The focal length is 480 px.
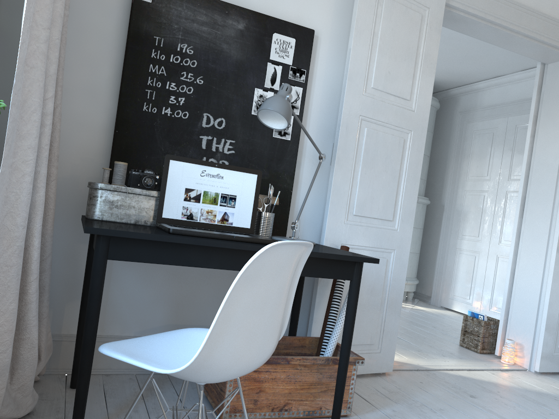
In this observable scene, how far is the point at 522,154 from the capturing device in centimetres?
523

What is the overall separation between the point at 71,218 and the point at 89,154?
0.31 m

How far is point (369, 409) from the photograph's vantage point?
2.37m

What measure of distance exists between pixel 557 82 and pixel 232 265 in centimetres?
313

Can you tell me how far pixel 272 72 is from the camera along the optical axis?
256 centimetres

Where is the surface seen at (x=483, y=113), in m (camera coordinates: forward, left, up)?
(5.81, -2.45, 1.26)

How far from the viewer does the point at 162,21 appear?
232 cm

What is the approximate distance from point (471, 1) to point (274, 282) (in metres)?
2.66

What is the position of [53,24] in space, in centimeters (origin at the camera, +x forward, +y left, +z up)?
(156, 73, 62)

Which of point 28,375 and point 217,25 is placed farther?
point 217,25

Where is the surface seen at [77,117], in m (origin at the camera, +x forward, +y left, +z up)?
(2.26, 0.94, 0.47)

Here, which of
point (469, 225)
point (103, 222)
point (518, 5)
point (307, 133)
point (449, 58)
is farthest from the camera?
point (469, 225)

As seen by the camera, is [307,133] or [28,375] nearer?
[28,375]

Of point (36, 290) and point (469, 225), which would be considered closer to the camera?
point (36, 290)

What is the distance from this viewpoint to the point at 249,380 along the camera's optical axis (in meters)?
2.03

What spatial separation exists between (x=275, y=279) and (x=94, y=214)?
1.02 meters

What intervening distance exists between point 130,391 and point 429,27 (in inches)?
102

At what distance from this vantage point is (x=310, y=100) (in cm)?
272

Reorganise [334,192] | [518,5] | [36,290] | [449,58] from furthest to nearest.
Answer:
1. [449,58]
2. [518,5]
3. [334,192]
4. [36,290]

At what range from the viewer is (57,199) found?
225cm

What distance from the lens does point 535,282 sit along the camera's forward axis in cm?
359

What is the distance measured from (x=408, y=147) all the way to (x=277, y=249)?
6.19 ft

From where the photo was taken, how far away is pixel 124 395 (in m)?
2.13
